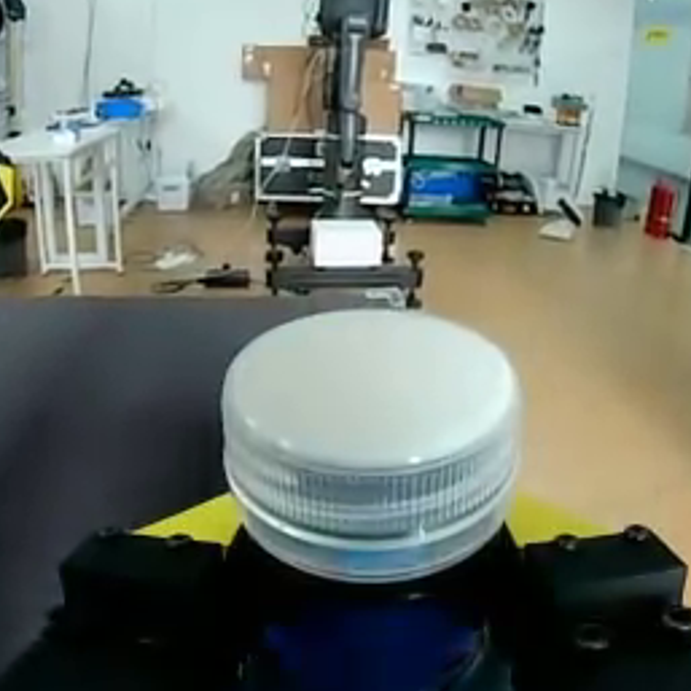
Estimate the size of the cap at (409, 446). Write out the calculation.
Real span ≈ 4.2 cm
Opposite edges: (227, 446), (517, 446)
Span in pixels = 517 - 227 = 290 px
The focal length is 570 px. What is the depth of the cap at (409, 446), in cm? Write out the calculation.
Distance from the camera = focal length · real span / span in pixels = 570 · 4.2 / 290 = 8.3 cm
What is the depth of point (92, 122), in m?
2.354
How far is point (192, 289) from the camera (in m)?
2.541
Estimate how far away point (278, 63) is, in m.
3.700
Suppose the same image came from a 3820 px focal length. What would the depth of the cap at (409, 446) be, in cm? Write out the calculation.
Distance from the camera = focal length · real span / span in pixels = 3820 · 4.2 / 290 = 55.3 cm
